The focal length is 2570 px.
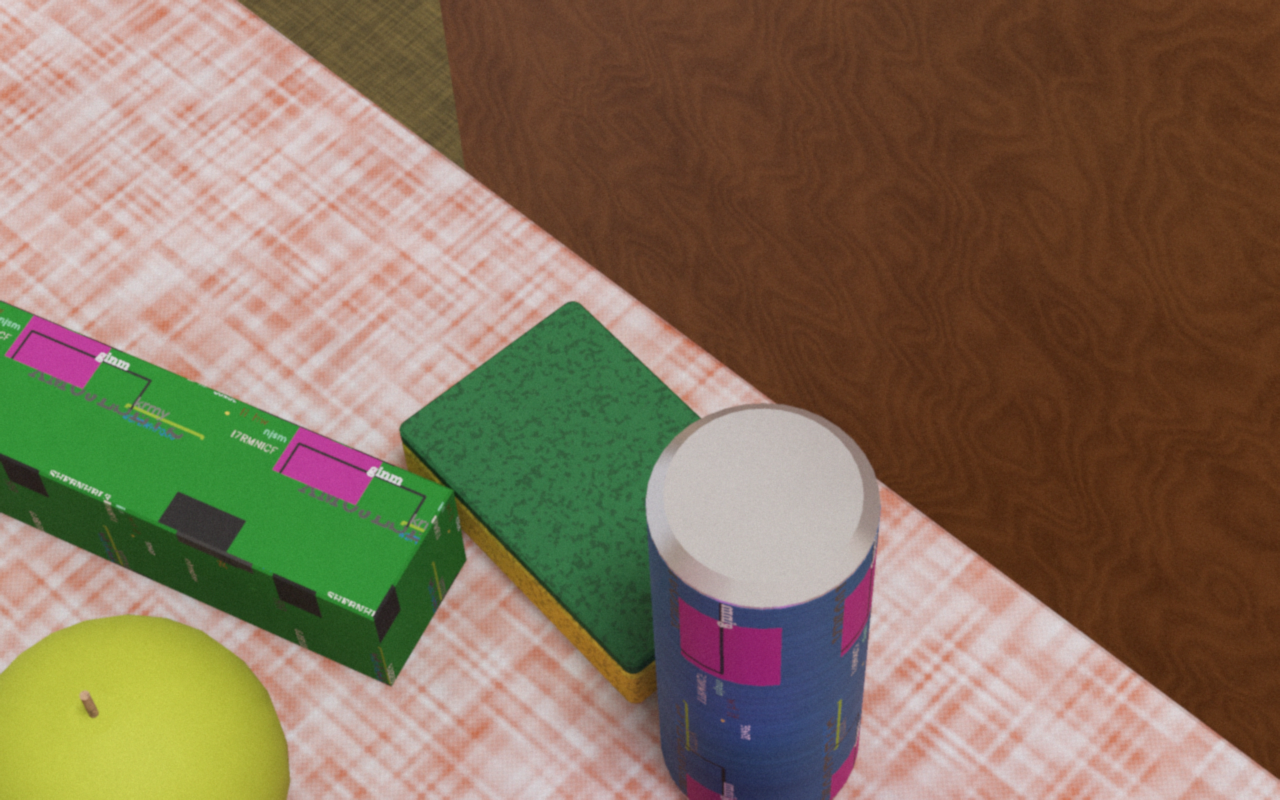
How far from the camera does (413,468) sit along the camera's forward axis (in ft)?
2.39

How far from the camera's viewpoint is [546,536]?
69.7 centimetres

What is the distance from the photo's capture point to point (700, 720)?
0.63 metres

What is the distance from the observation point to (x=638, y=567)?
69.1 cm

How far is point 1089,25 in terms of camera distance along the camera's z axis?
0.76 metres

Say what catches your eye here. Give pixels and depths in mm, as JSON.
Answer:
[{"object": "can", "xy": [761, 602], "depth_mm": 566}]

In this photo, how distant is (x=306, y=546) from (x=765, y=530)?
6.26 inches

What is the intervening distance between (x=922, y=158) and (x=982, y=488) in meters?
0.18

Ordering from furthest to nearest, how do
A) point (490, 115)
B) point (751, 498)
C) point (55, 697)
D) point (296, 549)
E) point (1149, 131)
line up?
point (490, 115) → point (1149, 131) → point (296, 549) → point (55, 697) → point (751, 498)

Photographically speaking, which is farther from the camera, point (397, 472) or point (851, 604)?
point (397, 472)

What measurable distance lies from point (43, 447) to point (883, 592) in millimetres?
234

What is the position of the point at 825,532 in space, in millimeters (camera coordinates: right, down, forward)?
(41, 29, 571)

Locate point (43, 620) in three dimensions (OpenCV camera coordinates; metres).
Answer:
(-0.166, 0.062, 0.717)

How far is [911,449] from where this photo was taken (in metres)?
1.03

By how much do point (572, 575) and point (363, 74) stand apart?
1.34 metres

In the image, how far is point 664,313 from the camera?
1.11 metres

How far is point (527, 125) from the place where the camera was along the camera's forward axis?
1.09 meters

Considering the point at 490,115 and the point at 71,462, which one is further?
the point at 490,115
